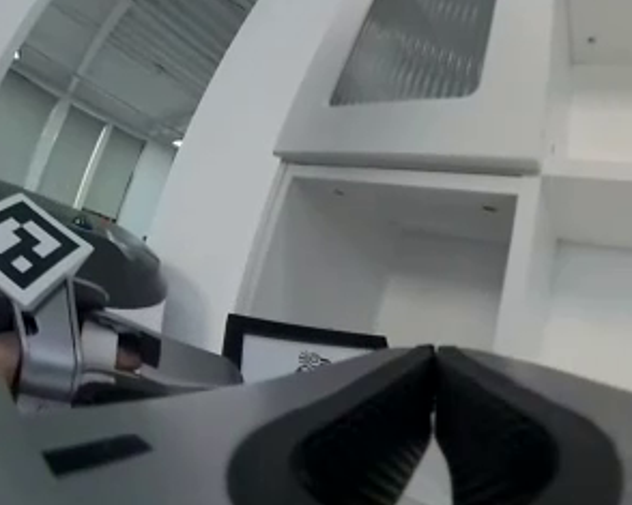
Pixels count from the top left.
Which is closer to where the photo was taken from, the spot at pixel column 611, row 112 or the spot at pixel column 282, row 402?
Answer: the spot at pixel column 282, row 402
Tell me the distance from the viewpoint to the spot at pixel column 516, row 160. I need it in millimeters.
Answer: 185 mm
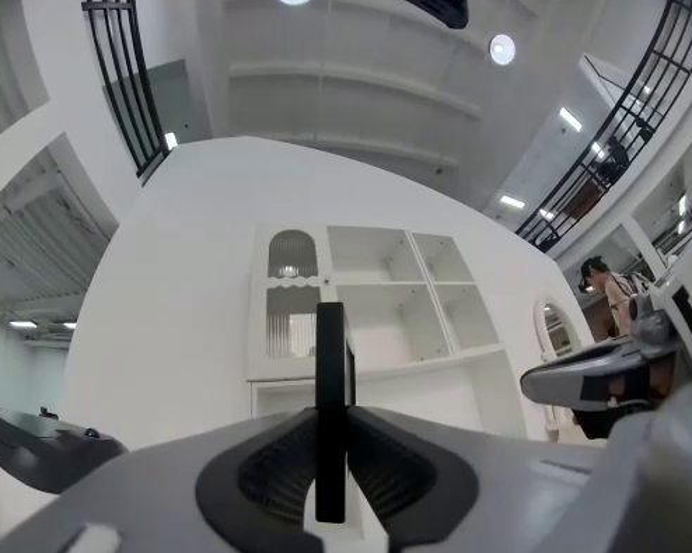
Which is closer to where the photo was taken from, the spot at pixel column 244, row 184 or the spot at pixel column 483, row 374?
Answer: the spot at pixel column 483, row 374
Tell me the distance from the viewpoint to the spot at pixel column 265, row 126. I need it in millimeters.
Answer: 3566 mm
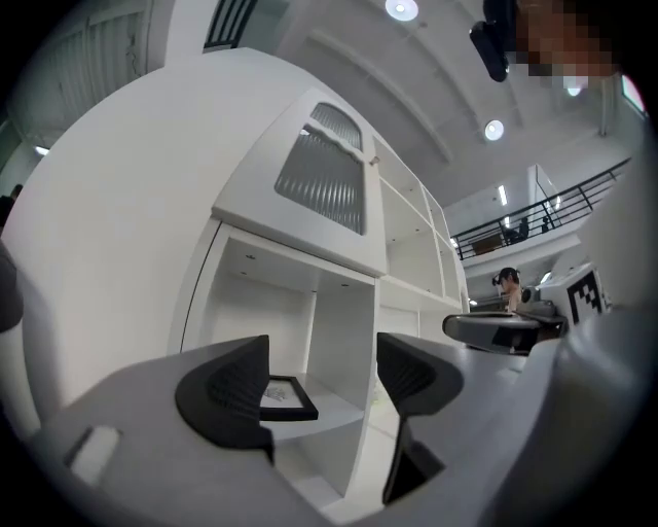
Which is closer to where the photo was taken from, the spot at pixel column 321, row 320 or the spot at pixel column 334, row 279?
Answer: the spot at pixel column 334, row 279
Tell me the distance from the viewpoint to the spot at pixel column 385, row 126. I need it in millimeters.
Answer: 2898 mm
